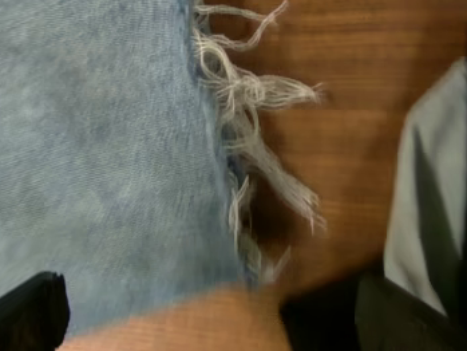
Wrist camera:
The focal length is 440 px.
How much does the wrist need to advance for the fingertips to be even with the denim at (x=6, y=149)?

5.6 cm

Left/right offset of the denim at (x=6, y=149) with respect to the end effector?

left by 6.8 cm

